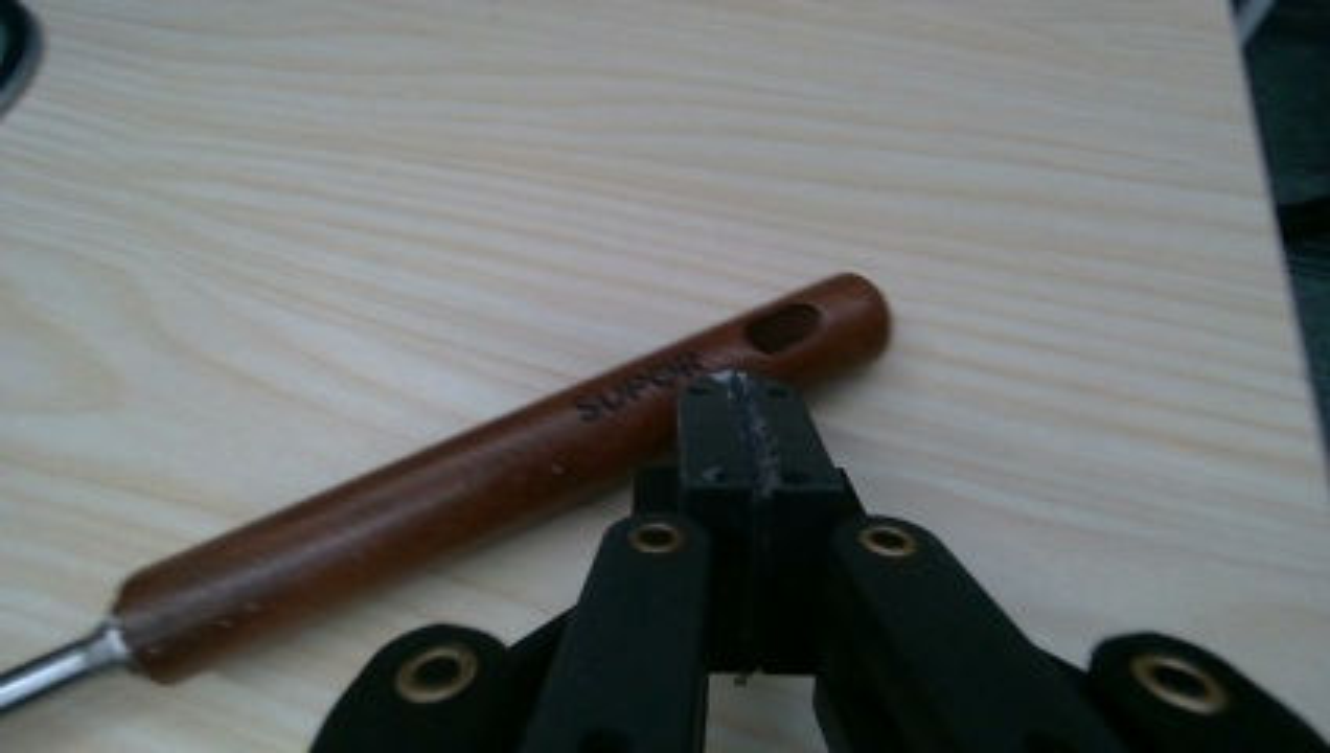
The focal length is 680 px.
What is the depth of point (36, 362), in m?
0.138
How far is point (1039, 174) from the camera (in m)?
0.159
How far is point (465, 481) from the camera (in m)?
0.104
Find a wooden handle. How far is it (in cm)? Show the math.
Pixel: (236, 588)
Endpoints: (126, 640), (882, 301)
Apparent size = √((882 − 126)² + (640 − 301)²) = 829 px
True size ≈ 12.3 cm
Distance from the camera = focal length × true size / apparent size = 680 × 12.3 / 829 = 10.1 cm
